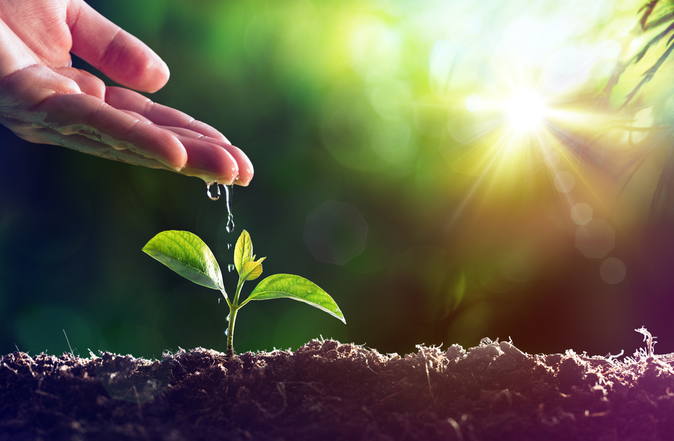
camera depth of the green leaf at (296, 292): 19.8 centimeters.
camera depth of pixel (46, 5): 31.8 centimeters.
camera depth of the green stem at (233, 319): 21.2 centimeters.
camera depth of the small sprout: 21.4 centimeters.
